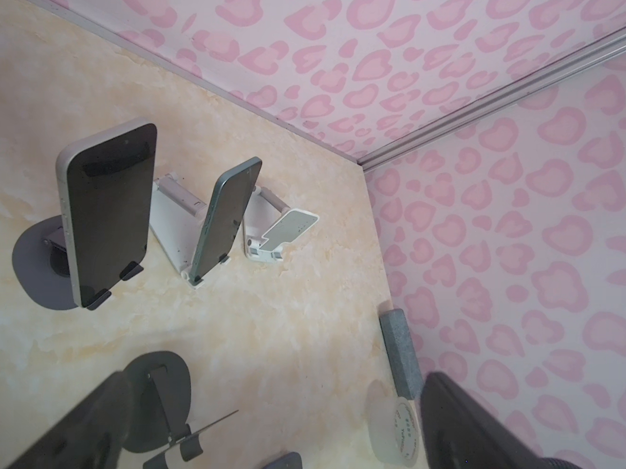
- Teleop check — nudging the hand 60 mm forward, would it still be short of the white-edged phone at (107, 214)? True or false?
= True.
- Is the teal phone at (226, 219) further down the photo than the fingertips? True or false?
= False.
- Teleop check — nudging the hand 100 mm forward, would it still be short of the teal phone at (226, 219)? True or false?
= True.
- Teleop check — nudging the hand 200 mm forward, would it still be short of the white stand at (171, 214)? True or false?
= True.
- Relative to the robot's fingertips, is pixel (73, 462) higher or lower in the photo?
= Lower.
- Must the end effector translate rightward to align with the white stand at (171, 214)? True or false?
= False.
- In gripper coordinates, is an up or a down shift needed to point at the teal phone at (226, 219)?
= down
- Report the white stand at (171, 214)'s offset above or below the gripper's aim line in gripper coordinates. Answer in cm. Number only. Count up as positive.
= -9.8
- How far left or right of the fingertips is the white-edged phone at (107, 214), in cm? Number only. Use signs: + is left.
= 11.8
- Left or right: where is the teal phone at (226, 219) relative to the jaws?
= left
